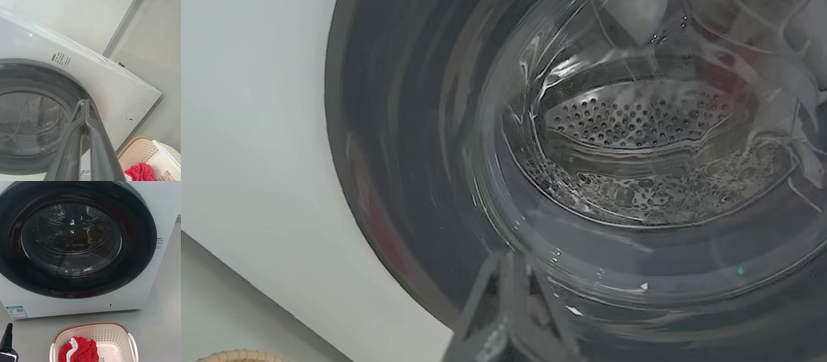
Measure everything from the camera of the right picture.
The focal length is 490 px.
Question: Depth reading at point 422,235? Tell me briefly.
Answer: 40.9 centimetres, roughly.

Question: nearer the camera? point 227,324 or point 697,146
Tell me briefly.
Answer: Point 697,146, by the look of it.

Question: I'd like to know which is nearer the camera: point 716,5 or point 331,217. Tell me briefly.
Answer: Point 716,5, it seems.

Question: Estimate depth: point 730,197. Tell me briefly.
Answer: About 42.5 centimetres.

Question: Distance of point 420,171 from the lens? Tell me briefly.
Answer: 38.3 centimetres.

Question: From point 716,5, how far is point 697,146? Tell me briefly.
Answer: My estimate is 11.8 centimetres.

